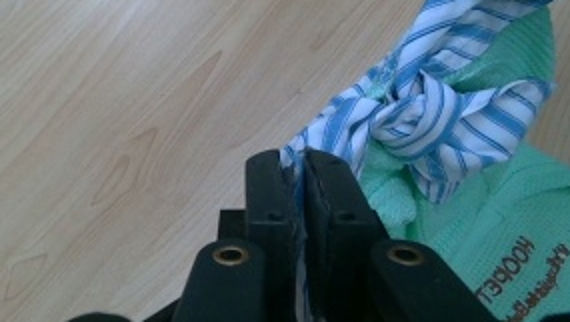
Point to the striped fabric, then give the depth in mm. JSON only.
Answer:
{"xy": [433, 103], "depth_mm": 105}

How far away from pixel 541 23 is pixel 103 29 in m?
0.27

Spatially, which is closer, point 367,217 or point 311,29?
point 367,217

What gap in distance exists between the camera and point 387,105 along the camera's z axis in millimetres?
109

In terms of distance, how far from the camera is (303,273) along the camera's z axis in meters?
0.09

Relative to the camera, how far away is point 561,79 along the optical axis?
291 millimetres

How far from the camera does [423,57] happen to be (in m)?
0.11

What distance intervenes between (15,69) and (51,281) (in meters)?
0.15

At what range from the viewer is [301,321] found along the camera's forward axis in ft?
0.29

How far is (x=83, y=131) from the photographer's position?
0.880 feet

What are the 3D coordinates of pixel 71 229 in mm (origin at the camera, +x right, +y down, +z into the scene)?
(-125, 40, 242)

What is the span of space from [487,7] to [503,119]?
0.03m

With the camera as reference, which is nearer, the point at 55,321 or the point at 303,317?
the point at 303,317

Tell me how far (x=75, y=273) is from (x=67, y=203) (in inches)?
1.70

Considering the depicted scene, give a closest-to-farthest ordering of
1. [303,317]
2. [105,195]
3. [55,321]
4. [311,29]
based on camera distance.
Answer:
[303,317], [55,321], [105,195], [311,29]

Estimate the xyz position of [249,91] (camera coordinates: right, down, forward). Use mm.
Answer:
(-24, -46, 283)

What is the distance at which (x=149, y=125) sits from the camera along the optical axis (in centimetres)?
27.1

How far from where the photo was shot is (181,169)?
260 mm
